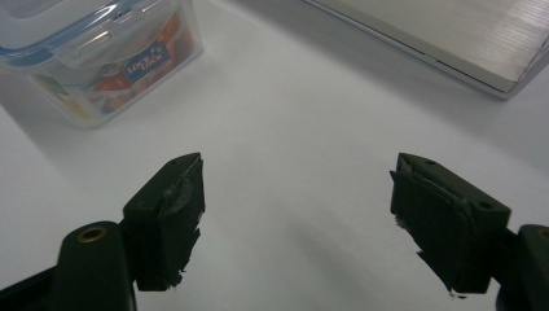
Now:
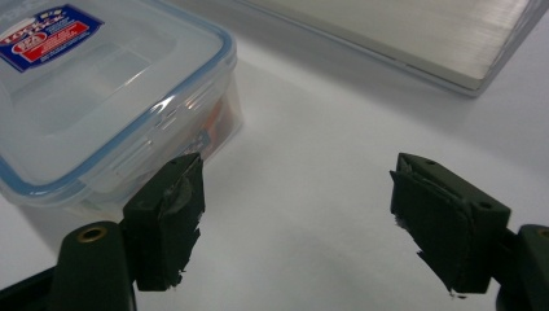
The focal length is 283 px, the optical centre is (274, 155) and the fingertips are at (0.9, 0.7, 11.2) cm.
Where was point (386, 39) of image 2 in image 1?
[417, 32]
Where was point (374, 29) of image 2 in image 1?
[405, 20]
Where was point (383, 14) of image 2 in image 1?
[416, 6]
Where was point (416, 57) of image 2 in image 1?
[448, 53]
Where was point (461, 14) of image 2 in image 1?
[498, 12]
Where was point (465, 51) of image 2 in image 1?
[500, 50]
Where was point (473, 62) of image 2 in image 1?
[507, 63]
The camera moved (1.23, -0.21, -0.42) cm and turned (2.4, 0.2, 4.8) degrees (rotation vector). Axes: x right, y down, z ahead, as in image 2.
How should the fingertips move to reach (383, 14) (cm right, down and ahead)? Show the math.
Same point in image 1: (416, 6)
Lens distortion: small
Without the rotation = (416, 6) rotated by (-2.4, -0.2, -4.8) degrees = (400, 10)
Parallax in x = 400 - 383 = 17 px
Pixels from centre = 400 - 274 = 126 px
Depth = (focal length * move right - pixels from centre * move ahead) / parallax = (283 * 1.23 - 126 * (-0.42)) / 17 = (348.09 - (-52.92)) / 17 = 401.01 / 17 = 23.6 cm
Right of the camera: about 9.3 cm
Down from the camera: about -11.8 cm
Offset = (right, down, depth) - fingertips = (9.3, -11.8, 23.6) - (0.9, 0.7, 11.2) = (8.4, -12.5, 12.4) cm
Between the fingers? no
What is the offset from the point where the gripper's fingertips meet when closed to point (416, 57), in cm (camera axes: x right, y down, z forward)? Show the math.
Same point in image 1: (448, 53)
Lens distortion: small
Without the rotation = (448, 53) rotated by (-2.4, -0.2, -4.8) degrees = (436, 53)
Parallax in x = 436 - 416 = 20 px
Pixels from centre = 436 - 274 = 162 px
Depth = (focal length * move right - pixels from centre * move ahead) / parallax = (283 * 1.23 - 162 * (-0.42)) / 20 = (348.09 - (-68.04)) / 20 = 416.13 / 20 = 20.8 cm
Right of the camera: about 10.6 cm
Down from the camera: about -7.2 cm
Offset = (right, down, depth) - fingertips = (10.6, -7.2, 20.8) - (0.9, 0.7, 11.2) = (9.7, -7.9, 9.6) cm
Between the fingers? no
